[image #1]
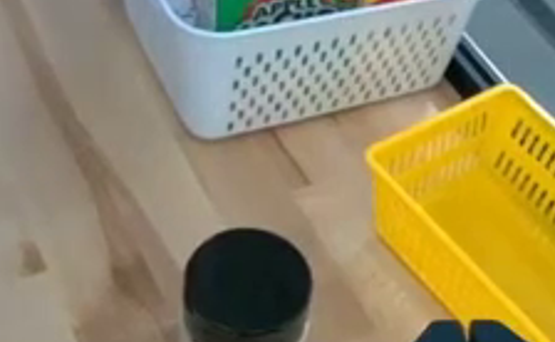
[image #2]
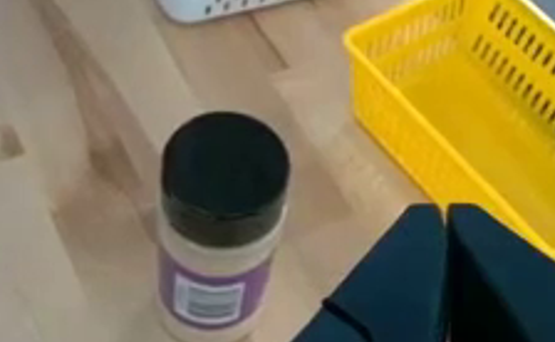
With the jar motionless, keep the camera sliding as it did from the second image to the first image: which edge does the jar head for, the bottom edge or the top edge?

The bottom edge.

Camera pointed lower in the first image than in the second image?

No.

